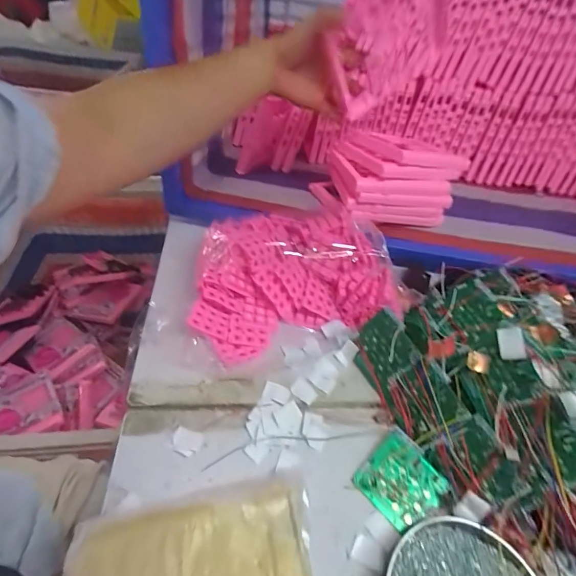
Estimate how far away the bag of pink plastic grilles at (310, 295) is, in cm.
49.3
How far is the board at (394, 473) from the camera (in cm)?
37.1
